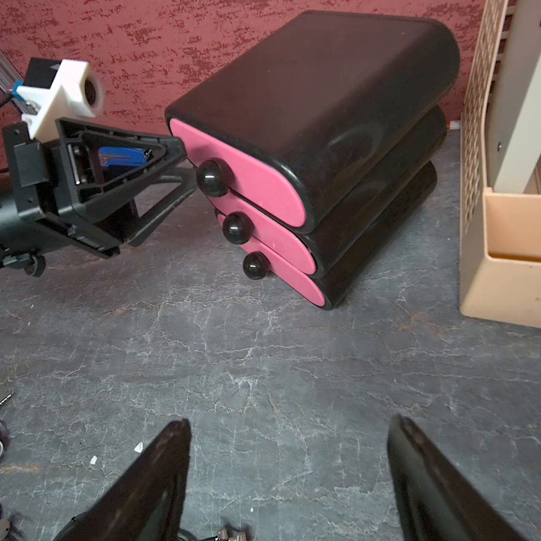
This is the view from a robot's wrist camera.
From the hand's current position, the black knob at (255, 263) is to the left.
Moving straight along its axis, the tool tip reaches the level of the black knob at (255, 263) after 0.24 meters.
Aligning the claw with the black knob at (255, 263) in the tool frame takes 0.03 meters to the left and 0.06 meters down.
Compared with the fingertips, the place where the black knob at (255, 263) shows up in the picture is higher.
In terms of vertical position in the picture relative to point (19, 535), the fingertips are further up.
